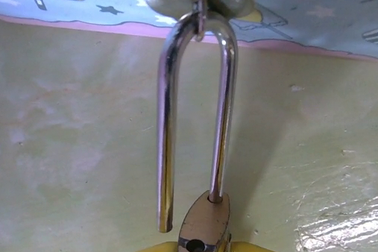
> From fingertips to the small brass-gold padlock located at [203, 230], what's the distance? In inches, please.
0.5 in from the fingertips.
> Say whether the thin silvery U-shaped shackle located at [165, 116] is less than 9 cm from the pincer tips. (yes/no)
yes
